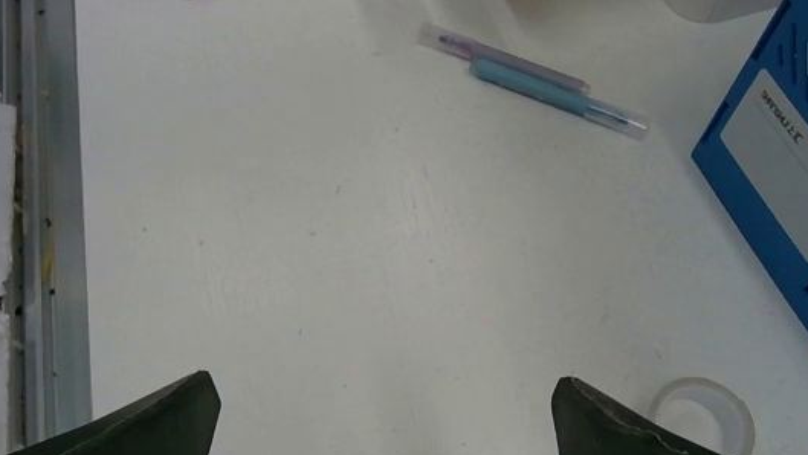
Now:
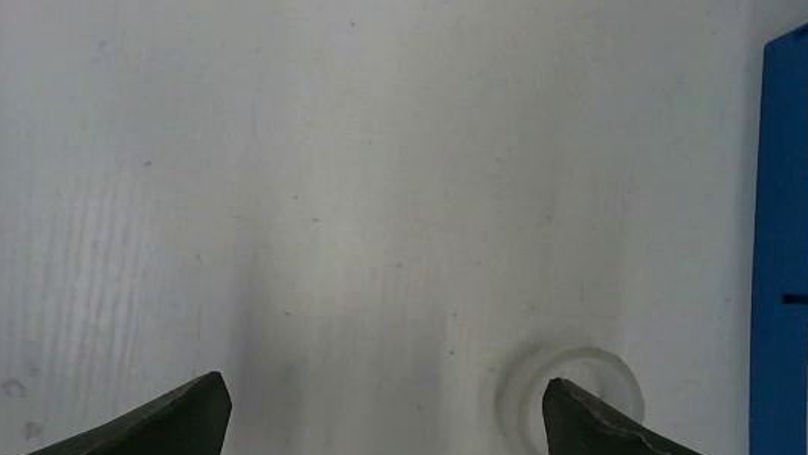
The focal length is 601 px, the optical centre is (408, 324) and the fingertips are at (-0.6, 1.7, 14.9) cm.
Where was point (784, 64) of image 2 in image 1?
[707, 158]
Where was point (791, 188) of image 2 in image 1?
[761, 221]
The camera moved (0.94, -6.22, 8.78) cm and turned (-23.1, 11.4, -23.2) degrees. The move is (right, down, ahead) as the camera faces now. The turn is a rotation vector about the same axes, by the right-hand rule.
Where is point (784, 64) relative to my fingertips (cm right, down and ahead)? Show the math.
Match in image 1: (707, 158)
Lens distortion: small
With the camera's turn undone = (707, 158) rotated by (23.1, -11.4, 23.2) degrees = (700, 17)
Shift in x = 700 − 784 = -84 px
Pixels from centre = 700 − 408 = 292 px
Depth = (focal length × move right − pixels from centre × move ahead) ÷ shift = (601 × 0.94 − 292 × 8.78) ÷ (-84) = (564.94 − 2563.76) ÷ (-84) = -1998.82 ÷ (-84) = 23.8 cm
Right of the camera ≈ 15.1 cm
Down from the camera ≈ -10.5 cm
Offset = (right, down, depth) − fingertips = (15.1, -10.5, 23.8) − (-0.6, 1.7, 14.9) = (15.7, -12.2, 8.9) cm
Between the fingers? no
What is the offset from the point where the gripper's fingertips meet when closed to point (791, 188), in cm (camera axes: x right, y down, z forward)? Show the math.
Match in image 1: (761, 221)
Lens distortion: small
With the camera's turn undone = (761, 221) rotated by (23.1, -11.4, 23.2) degrees = (705, 107)
Shift in x = 705 − 791 = -86 px
Pixels from centre = 705 − 408 = 297 px
Depth = (focal length × move right − pixels from centre × move ahead) ÷ shift = (601 × 0.94 − 297 × 8.78) ÷ (-86) = (564.94 − 2607.66) ÷ (-86) = -2042.72 ÷ (-86) = 23.8 cm
Right of the camera ≈ 15.5 cm
Down from the camera ≈ -5.5 cm
Offset = (right, down, depth) − fingertips = (15.5, -5.5, 23.8) − (-0.6, 1.7, 14.9) = (16.1, -7.2, 8.9) cm
Between the fingers? no
